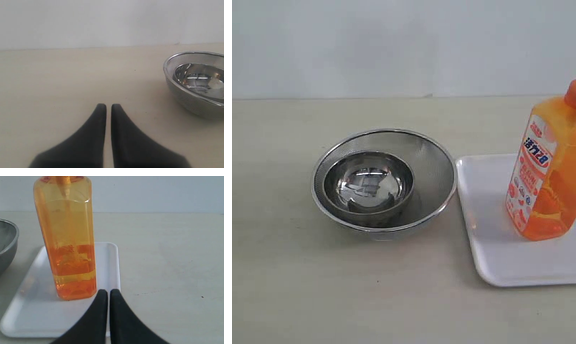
### Which is the far one, the orange soap bottle at x=70, y=246 or the spot at x=185, y=244? Reply in plain English.
That's the spot at x=185, y=244.

### Depth of the spot at x=202, y=193 from the viewer? Reply in plain English.
0.600 m.

### With the spot at x=145, y=300 as zero, what's the depth of the spot at x=211, y=248? Reply in plain English.
by 0.134 m

### Which one is deeper in the image, the spot at x=103, y=304 or the spot at x=51, y=228? Reply in plain English.
That would be the spot at x=51, y=228.

### How far into the scene is the spot at x=118, y=307, counting from the camera? Reply in plain English.
Looks like 0.092 m.

### Tell me the distance between the spot at x=103, y=304 and the spot at x=185, y=244. Reply in plain English.
Close to 0.448 m.

